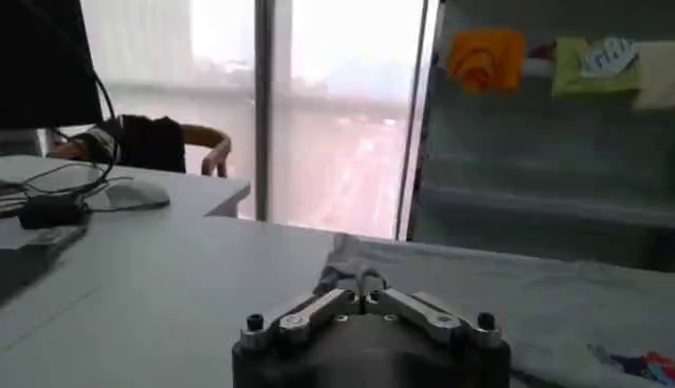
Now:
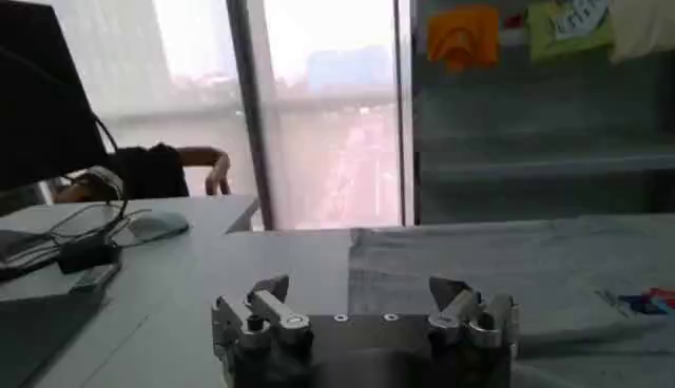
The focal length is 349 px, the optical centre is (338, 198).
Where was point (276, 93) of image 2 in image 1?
[291, 90]
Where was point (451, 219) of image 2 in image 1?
[445, 243]
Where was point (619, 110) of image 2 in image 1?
[632, 161]
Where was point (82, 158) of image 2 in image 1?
[76, 115]
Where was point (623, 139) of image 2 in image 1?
[633, 191]
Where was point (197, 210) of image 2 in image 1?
[182, 186]
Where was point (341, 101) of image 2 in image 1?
[354, 106]
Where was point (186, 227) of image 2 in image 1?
[166, 201]
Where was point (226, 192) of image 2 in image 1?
[222, 175]
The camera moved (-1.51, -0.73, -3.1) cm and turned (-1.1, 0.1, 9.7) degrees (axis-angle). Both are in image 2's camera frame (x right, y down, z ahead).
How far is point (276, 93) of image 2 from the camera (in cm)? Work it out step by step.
In image 1: (291, 90)
Lens distortion: small
Corrected for the turn = (291, 90) rotated by (1.1, -0.1, -9.7) degrees = (272, 92)
Parallax in x = 272 - 276 = -4 px, too small to triangulate
Estimated depth ≈ 161.1 cm
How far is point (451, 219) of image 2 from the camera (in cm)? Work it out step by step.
In image 1: (445, 243)
Lens distortion: small
Corrected for the turn = (445, 243) rotated by (1.1, -0.1, -9.7) degrees = (450, 218)
Parallax in x = 450 - 451 = -1 px, too small to triangulate
Estimated depth ≈ 145.8 cm
